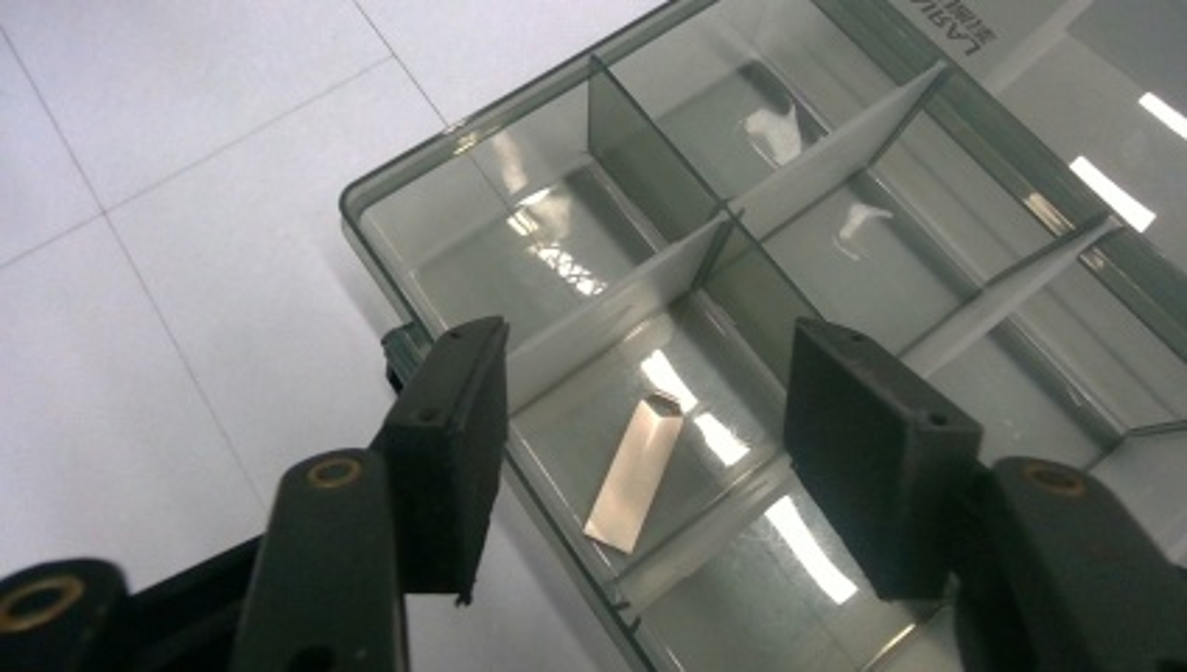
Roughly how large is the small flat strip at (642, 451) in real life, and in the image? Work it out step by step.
Physical span ≈ 3.8 cm
Endpoints: (605, 545), (666, 394)
Apparent span = √((666 − 605)² + (545 − 394)²) = 163 px
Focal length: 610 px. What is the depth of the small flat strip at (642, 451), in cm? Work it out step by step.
Depth = focal length × physical span ÷ apparent span = 610 × 3.8 ÷ 163 = 14.2 cm
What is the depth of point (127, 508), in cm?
14.4
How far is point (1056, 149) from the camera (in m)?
0.177
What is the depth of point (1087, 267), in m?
0.135
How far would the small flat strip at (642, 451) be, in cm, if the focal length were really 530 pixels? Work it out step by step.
Depth = focal length × physical span ÷ apparent span = 530 × 3.8 ÷ 163 = 12.4 cm
